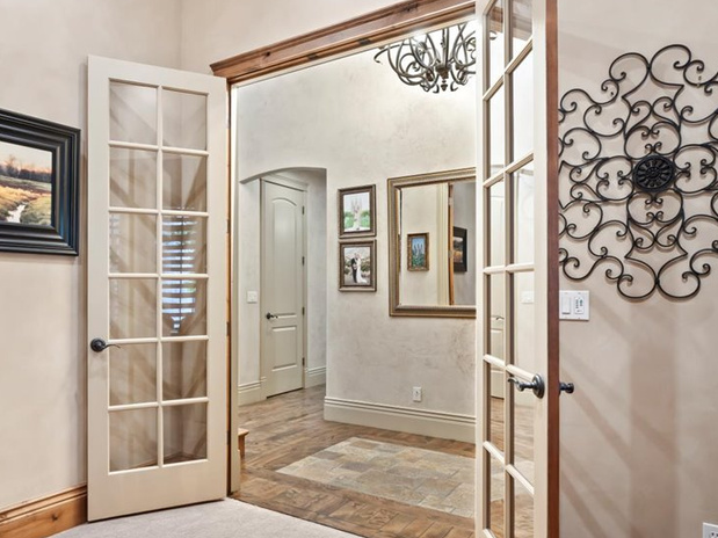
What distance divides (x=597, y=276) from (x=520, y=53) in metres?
0.85

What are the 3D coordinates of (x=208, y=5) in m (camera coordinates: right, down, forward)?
(-0.88, -1.52, 3.31)

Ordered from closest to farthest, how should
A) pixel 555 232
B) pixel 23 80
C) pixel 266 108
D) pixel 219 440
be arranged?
pixel 555 232
pixel 23 80
pixel 219 440
pixel 266 108

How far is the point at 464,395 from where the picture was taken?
4.57 m

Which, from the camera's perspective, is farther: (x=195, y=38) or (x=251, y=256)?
(x=251, y=256)

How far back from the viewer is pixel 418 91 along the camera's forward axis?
16.0 ft

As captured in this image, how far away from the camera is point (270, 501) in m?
3.07

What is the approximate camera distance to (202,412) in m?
2.99

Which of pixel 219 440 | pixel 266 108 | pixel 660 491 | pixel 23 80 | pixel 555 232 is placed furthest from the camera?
pixel 266 108

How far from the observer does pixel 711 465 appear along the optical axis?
201 centimetres

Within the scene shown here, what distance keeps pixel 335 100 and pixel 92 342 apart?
3434 millimetres

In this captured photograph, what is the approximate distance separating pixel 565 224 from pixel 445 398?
2700 millimetres

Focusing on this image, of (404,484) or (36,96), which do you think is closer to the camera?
(36,96)

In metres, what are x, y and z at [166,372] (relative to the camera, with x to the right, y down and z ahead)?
(-1.04, 0.56, 2.94)

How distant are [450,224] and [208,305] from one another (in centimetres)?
240

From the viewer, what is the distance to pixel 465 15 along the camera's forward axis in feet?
8.48

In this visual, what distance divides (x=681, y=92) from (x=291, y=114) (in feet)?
13.2

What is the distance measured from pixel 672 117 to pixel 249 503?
2.62 metres

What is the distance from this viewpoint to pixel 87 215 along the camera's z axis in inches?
107

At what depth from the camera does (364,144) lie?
516 centimetres

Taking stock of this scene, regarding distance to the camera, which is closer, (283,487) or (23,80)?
(23,80)

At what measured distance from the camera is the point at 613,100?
7.20 ft

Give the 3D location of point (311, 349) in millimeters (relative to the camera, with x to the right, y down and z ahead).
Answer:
(-609, 1006, 6952)
